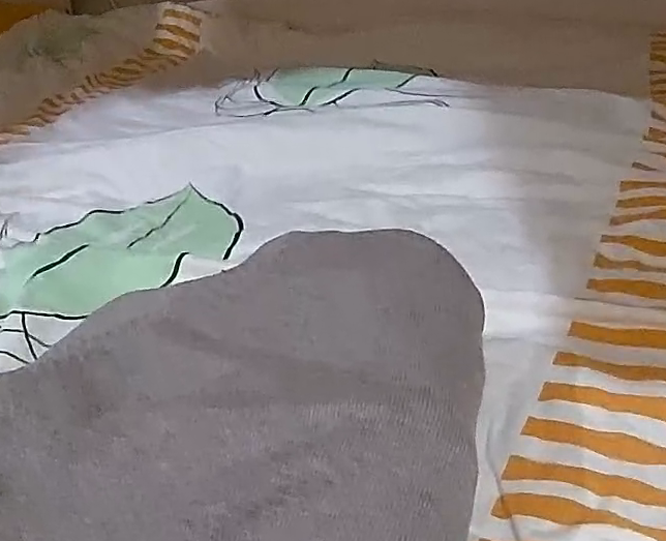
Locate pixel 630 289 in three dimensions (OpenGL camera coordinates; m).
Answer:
(0.185, -0.007, -0.463)

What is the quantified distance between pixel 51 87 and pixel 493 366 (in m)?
1.006

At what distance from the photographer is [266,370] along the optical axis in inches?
12.16

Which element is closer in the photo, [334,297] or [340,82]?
[334,297]

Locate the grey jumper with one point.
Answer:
(223, 473)

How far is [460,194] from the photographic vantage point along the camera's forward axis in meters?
0.625

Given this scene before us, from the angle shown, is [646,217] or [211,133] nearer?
[646,217]

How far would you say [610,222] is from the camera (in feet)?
1.789

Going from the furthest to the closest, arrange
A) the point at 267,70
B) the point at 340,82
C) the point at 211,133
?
the point at 267,70 > the point at 340,82 > the point at 211,133

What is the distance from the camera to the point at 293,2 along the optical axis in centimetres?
131.5

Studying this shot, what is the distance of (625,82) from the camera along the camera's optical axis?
0.870 m

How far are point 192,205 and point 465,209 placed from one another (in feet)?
0.837

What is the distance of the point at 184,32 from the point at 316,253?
1065 mm

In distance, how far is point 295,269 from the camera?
36.5 cm

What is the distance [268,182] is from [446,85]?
280mm

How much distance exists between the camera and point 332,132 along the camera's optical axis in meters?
0.767

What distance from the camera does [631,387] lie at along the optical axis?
367 millimetres

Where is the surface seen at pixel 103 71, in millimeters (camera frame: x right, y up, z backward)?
(-378, 344, -1233)
